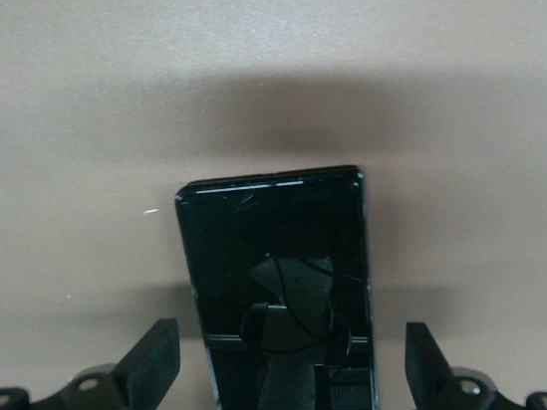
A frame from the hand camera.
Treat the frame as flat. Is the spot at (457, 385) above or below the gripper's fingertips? Below
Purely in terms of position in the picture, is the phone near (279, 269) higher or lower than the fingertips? Higher
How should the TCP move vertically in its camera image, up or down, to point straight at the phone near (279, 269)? Up
